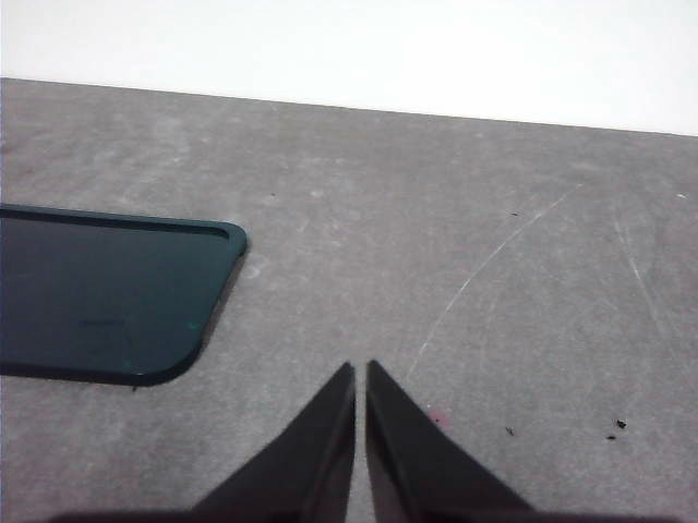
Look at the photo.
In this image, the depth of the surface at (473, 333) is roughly 31.2 cm.
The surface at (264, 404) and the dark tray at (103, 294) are 13.7 cm apart.
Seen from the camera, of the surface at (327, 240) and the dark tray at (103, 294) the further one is the surface at (327, 240).
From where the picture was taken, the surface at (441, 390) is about 27.1 cm away.
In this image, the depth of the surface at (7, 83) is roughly 66.6 cm.
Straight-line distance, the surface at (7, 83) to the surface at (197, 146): 35.2 cm.
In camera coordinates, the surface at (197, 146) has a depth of 53.3 cm.
